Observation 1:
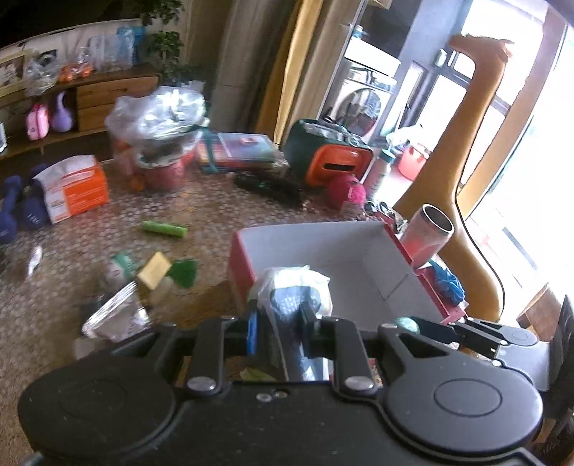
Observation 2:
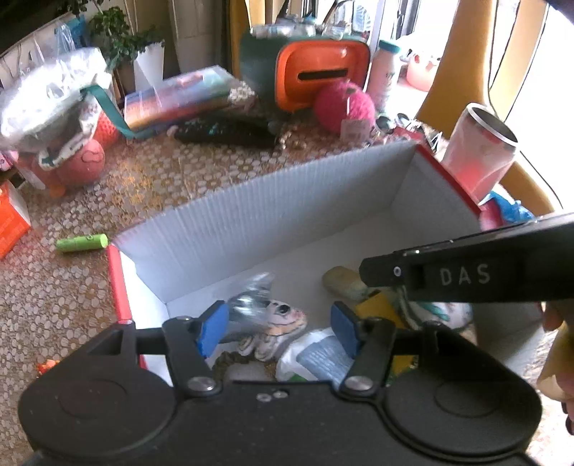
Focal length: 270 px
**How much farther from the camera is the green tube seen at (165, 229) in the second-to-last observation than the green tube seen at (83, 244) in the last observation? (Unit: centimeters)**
17.8 cm

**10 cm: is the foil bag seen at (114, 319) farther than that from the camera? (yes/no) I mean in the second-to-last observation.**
Yes

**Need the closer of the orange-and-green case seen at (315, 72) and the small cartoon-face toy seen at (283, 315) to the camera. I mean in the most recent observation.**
The small cartoon-face toy

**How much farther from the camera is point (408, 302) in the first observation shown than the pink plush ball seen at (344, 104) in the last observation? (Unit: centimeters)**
7.8 cm

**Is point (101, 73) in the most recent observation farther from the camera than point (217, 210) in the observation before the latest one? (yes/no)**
No

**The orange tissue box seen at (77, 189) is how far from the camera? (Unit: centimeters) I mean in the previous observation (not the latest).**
37.5 cm

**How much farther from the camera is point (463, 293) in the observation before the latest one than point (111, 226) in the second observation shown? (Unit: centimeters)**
18.8 cm

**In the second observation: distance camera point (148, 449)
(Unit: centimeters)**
3.6 cm

